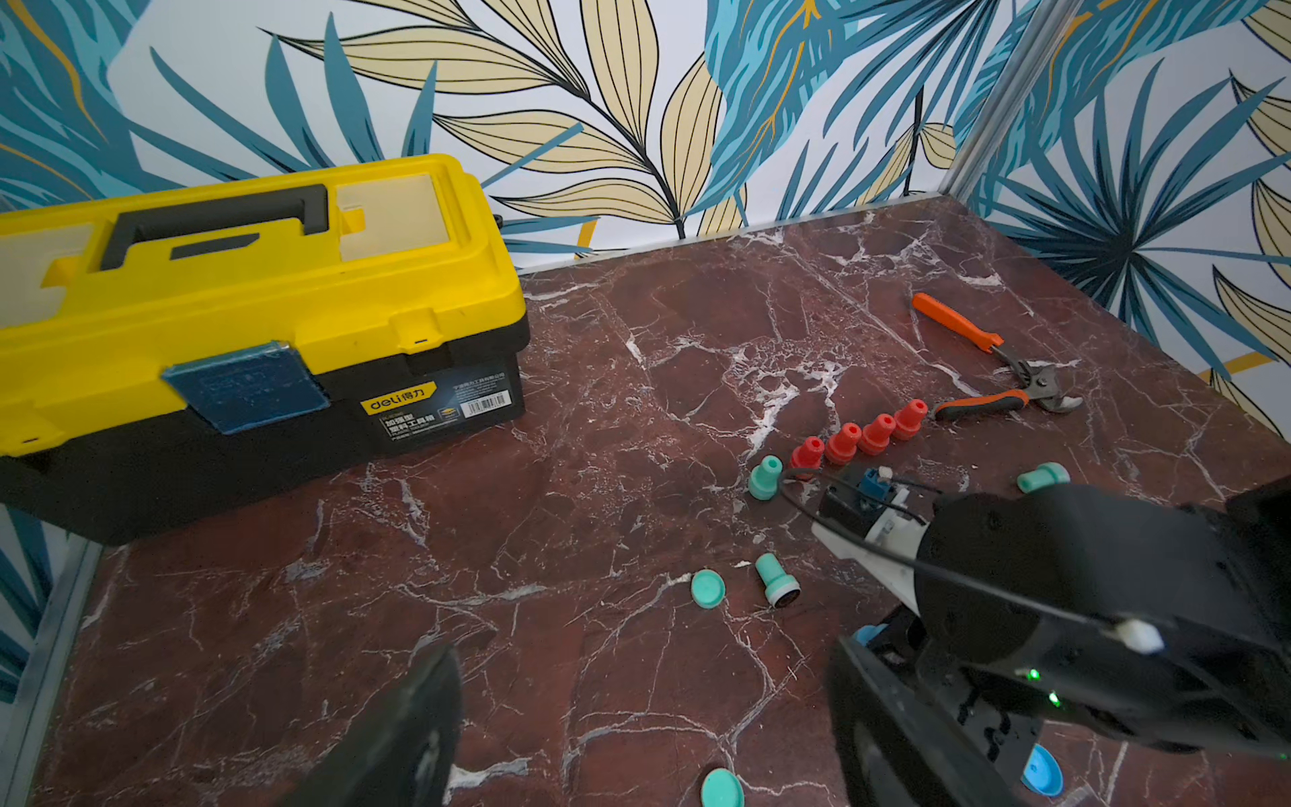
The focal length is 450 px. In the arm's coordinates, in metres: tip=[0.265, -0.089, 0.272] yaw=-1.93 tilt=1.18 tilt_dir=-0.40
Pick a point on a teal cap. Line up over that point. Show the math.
Teal cap: at (706, 584)
Spot straight below the gripper: (607, 763)
Offset right in the image ~ 0.074 m
Offset up in the image ~ 0.108 m
Image right, in the arm's axes = (cos(yaw), sin(yaw)) = (cos(-1.93), sin(-1.93)) = (-0.352, -0.936)
Image up, in the arm's axes = (-sin(yaw), cos(yaw)) = (0.936, -0.352)
Move = offset right * image right + offset up * image up = 0.074 * (-0.352, -0.936) + 0.108 * (0.936, -0.352) = (0.075, -0.107) m
Goal = tip + move = (0.265, -0.089) + (0.075, -0.107) = (0.340, -0.196) m
Distance to move = sqrt(0.075**2 + (-0.107)**2) = 0.131 m
Lined up before moving (within 0.02 m)? 0.131 >= 0.02, so no
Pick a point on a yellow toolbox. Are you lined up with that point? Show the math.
Yellow toolbox: at (253, 334)
Spot straight below the gripper: (607, 763)
Offset right in the image ~ -0.231 m
Offset up in the image ~ 0.185 m
Image right, in the arm's axes = (cos(yaw), sin(yaw)) = (cos(-1.93), sin(-1.93)) = (-0.352, -0.936)
Image up, in the arm's axes = (-sin(yaw), cos(yaw)) = (0.936, -0.352)
Move = offset right * image right + offset up * image up = -0.231 * (-0.352, -0.936) + 0.185 * (0.936, -0.352) = (0.254, 0.151) m
Goal = tip + move = (0.265, -0.089) + (0.254, 0.151) = (0.519, 0.062) m
Distance to move = sqrt(0.254**2 + 0.151**2) = 0.295 m
Lined up (within 0.02 m)? 0.295 >= 0.02, so no
